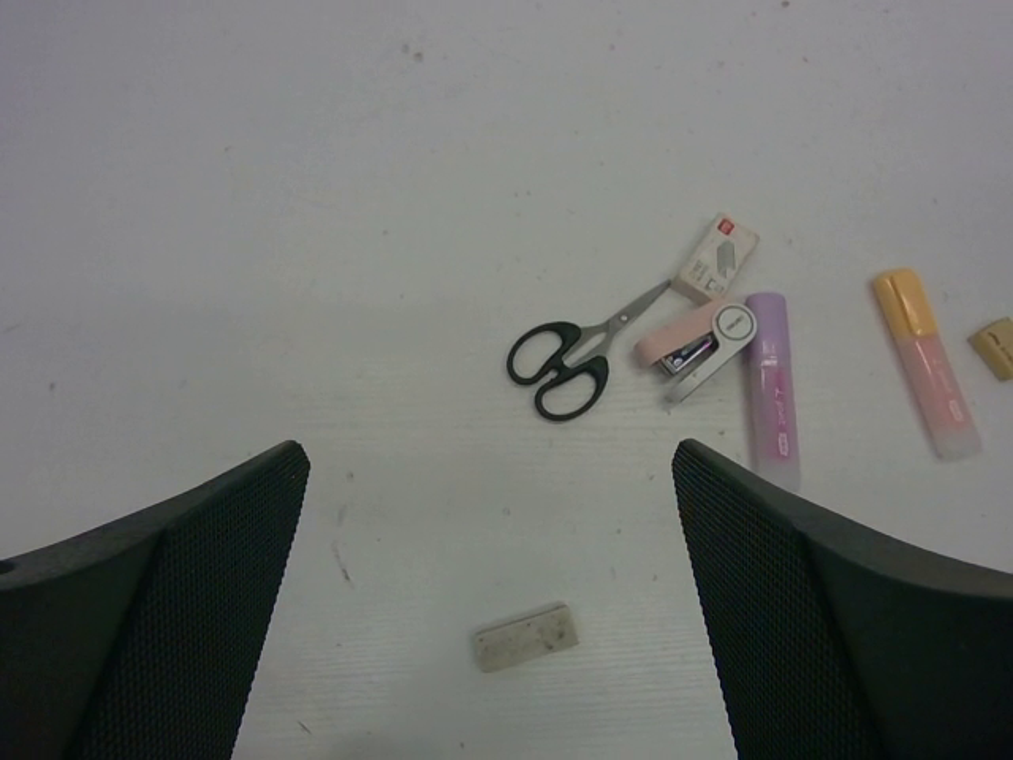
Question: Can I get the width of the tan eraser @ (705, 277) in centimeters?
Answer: 2.8cm.

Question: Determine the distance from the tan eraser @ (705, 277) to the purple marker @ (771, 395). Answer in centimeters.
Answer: 7.9cm.

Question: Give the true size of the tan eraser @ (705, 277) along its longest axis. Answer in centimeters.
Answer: 5.6cm.

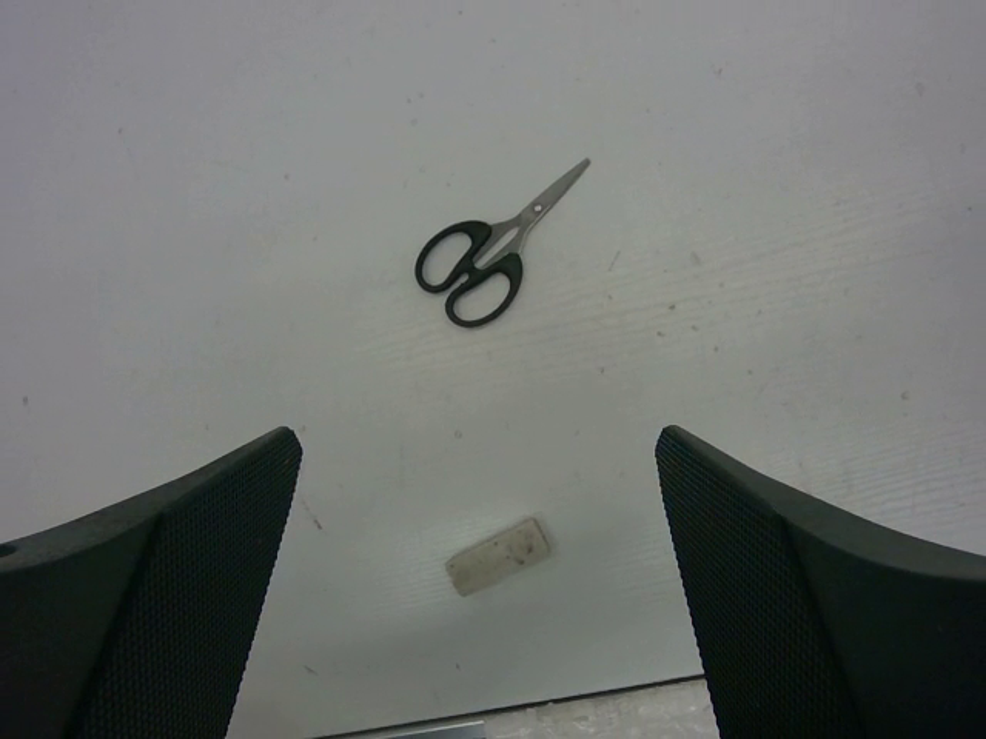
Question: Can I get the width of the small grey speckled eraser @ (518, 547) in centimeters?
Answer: 2.2cm.

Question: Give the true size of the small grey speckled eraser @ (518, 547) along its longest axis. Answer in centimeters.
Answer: 5.4cm.

